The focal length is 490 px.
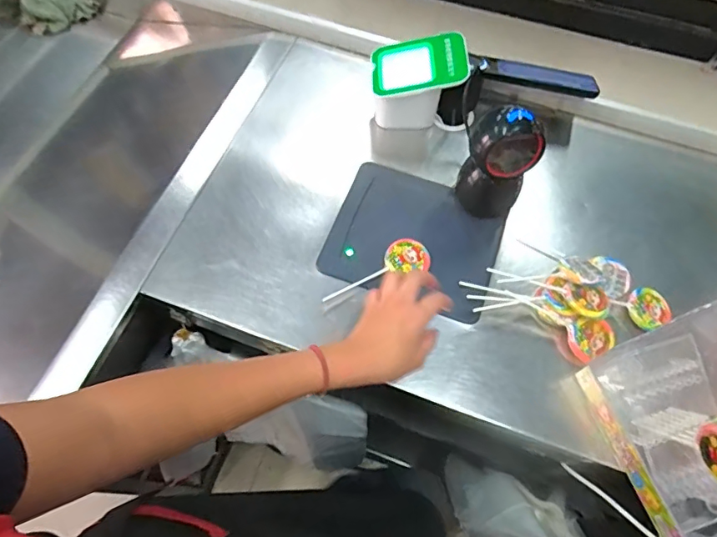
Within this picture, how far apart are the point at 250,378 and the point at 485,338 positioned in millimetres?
342

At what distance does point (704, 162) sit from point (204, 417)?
843 millimetres

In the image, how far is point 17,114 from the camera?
41.00 inches

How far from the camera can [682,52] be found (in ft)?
6.72

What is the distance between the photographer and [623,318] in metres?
0.66

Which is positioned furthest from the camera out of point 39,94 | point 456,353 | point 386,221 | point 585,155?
point 39,94

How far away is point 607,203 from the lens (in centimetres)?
73.7

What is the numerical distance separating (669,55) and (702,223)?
1813 millimetres

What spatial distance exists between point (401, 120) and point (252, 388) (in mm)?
523

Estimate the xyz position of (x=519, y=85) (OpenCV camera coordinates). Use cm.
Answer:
(26.1, -29.7, 79.7)

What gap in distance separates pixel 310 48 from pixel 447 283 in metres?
0.50

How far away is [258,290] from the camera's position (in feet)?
2.16

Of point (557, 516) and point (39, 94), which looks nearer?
point (557, 516)

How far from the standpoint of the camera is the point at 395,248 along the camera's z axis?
0.68 meters

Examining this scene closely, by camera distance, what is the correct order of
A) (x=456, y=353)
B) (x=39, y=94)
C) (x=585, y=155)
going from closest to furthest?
(x=456, y=353), (x=585, y=155), (x=39, y=94)

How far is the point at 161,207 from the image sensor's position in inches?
28.13

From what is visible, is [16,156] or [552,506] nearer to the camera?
[552,506]

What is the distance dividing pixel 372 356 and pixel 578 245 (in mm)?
398

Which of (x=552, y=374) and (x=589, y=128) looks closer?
(x=552, y=374)

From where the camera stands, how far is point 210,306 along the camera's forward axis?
643 mm

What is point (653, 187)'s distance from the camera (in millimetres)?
737

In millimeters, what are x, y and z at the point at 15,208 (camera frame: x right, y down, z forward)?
(-759, -134, 1088)

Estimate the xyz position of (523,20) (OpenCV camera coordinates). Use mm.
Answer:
(755, -1136, 2248)
